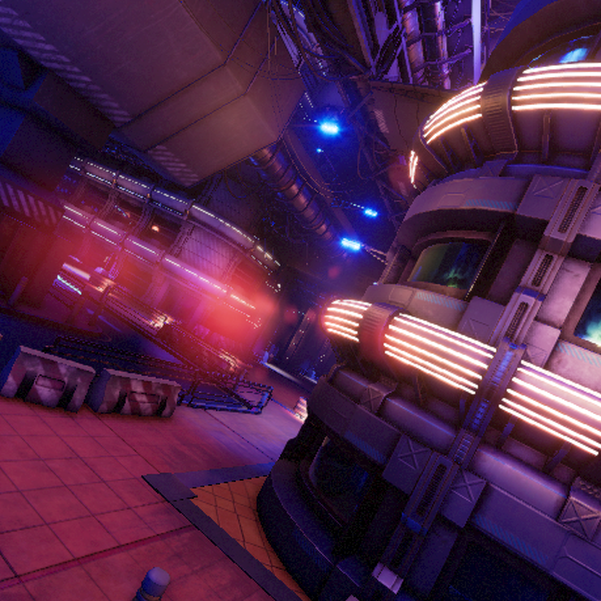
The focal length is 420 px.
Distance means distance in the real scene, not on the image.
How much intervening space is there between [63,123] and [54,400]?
35.8 feet

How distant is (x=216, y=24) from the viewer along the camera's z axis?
14.3m

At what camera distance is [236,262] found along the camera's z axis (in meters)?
35.6

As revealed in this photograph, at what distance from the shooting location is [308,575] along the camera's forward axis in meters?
6.60

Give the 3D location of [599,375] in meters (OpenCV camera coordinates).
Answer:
(4.23, 1.07, 5.88)

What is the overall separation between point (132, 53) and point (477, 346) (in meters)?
14.4

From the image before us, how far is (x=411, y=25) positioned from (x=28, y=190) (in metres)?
16.4

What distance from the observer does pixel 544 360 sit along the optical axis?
607cm

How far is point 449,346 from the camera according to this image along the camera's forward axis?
6030 millimetres

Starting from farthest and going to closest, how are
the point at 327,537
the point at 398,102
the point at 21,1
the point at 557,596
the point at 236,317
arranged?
1. the point at 236,317
2. the point at 398,102
3. the point at 21,1
4. the point at 327,537
5. the point at 557,596

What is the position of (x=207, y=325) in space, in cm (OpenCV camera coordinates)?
(-806, 223, 3636)

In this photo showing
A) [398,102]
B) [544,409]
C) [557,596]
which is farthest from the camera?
[398,102]

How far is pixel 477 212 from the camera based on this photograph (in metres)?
7.54

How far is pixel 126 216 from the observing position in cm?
3492

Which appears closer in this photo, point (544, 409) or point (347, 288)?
point (544, 409)

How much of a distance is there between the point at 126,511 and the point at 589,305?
8.00 m

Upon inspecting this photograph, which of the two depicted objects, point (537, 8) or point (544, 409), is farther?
point (537, 8)

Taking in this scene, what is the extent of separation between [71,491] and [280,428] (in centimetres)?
1143

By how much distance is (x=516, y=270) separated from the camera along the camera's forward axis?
23.0 feet

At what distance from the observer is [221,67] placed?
15133 millimetres

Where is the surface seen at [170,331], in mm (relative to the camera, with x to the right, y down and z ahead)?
(-7111, 1773, 23001)

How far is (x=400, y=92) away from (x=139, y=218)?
94.5 ft

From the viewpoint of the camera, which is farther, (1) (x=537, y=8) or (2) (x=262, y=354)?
(2) (x=262, y=354)
